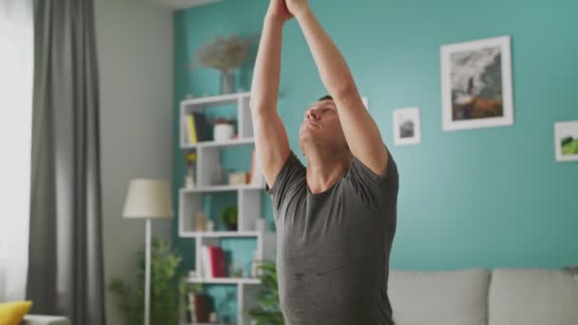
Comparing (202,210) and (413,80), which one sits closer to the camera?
(413,80)

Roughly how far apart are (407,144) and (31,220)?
241 cm

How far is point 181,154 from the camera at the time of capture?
5.40 metres

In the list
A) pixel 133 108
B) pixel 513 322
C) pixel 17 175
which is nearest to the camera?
pixel 513 322

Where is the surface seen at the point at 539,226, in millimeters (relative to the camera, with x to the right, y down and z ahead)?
(1434, 367, 3793)

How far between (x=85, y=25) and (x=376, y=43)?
200cm

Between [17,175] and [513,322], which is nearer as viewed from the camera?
[513,322]

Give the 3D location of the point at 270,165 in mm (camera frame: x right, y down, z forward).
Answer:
(-33, 6, 1195)

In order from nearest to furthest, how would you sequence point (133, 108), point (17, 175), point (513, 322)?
1. point (513, 322)
2. point (17, 175)
3. point (133, 108)

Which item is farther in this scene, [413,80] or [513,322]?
[413,80]

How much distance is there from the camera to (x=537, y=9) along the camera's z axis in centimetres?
390

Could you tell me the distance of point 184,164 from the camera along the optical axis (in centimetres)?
535

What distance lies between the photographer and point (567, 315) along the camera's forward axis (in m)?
3.23

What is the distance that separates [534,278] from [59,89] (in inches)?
122

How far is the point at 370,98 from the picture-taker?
14.5ft

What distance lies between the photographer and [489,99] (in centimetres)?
398

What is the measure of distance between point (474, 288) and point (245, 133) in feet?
6.60

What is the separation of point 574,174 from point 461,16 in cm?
119

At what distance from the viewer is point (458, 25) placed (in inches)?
164

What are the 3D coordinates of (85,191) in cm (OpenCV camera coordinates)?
(-135, 19, 439)

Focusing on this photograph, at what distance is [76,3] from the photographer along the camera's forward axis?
14.8ft

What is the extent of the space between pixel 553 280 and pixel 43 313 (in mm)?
2995

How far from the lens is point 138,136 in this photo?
5164mm
